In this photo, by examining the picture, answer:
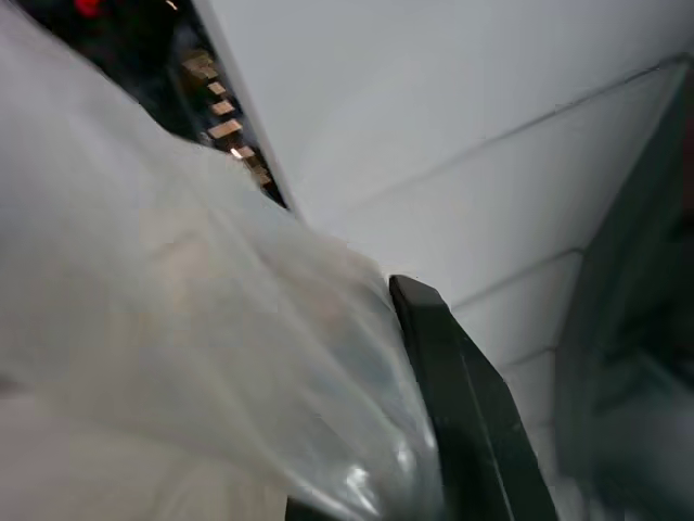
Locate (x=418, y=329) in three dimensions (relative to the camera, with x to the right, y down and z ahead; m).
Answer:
(0.011, 0.012, 0.072)

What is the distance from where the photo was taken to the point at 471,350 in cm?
7.1

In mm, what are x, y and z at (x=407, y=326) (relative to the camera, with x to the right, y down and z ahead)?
(9, 11, 73)

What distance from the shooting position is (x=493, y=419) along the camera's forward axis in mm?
61

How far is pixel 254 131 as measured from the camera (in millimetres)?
1011

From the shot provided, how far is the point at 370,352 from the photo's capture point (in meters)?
0.072

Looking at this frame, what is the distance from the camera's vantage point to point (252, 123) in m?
0.992

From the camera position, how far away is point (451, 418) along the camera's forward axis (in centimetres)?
6.1

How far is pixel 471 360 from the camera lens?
0.069 metres

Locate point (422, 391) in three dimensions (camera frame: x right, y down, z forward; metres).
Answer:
(0.010, 0.020, 0.065)

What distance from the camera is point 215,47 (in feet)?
2.811

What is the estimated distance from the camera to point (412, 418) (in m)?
0.063
